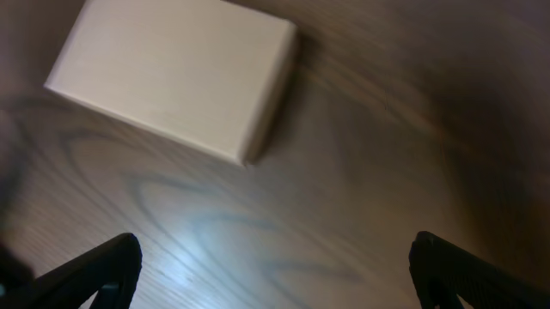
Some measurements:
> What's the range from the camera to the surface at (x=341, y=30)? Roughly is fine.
36 centimeters
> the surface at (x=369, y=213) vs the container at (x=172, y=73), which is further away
The surface at (x=369, y=213)
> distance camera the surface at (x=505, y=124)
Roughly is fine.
33 centimeters
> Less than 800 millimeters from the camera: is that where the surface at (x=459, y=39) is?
Yes
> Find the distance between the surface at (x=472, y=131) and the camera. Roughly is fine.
33 centimeters
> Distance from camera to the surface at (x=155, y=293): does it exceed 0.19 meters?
Yes
